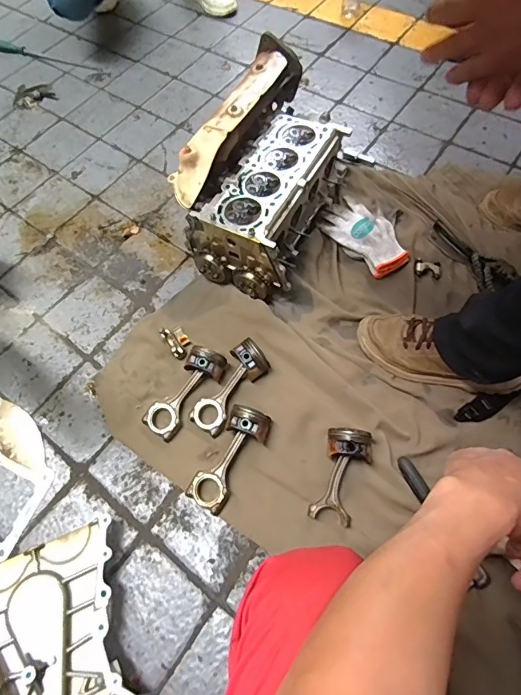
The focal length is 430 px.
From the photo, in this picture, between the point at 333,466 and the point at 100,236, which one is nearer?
the point at 333,466

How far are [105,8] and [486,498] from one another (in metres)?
1.569

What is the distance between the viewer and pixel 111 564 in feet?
2.211

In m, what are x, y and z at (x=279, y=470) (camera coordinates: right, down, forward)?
(0.031, 0.200, 0.734)

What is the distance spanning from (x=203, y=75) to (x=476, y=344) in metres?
1.002

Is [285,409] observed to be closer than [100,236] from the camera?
Yes

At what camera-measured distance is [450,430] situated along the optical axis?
0.750m

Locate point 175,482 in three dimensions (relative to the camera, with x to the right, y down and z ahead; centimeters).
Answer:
(-14.3, 22.4, 73.5)

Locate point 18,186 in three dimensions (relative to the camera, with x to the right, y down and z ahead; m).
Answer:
(-0.583, -0.387, 0.991)

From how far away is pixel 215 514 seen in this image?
0.702 meters

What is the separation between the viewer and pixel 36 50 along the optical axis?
1.163 m

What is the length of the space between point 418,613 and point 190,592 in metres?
0.431

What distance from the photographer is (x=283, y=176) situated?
0.792m

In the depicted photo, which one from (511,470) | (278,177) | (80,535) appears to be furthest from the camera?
(278,177)

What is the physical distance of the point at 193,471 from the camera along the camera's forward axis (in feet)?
2.451

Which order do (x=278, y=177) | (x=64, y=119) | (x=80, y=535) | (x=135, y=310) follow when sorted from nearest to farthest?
(x=80, y=535) < (x=278, y=177) < (x=135, y=310) < (x=64, y=119)

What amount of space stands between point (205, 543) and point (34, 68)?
4.261 feet

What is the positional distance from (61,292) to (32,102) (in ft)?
2.026

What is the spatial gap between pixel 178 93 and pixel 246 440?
37.01 inches

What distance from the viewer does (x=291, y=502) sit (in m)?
0.715

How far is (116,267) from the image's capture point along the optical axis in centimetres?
91.2

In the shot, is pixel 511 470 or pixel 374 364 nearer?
pixel 511 470

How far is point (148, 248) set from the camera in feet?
3.061
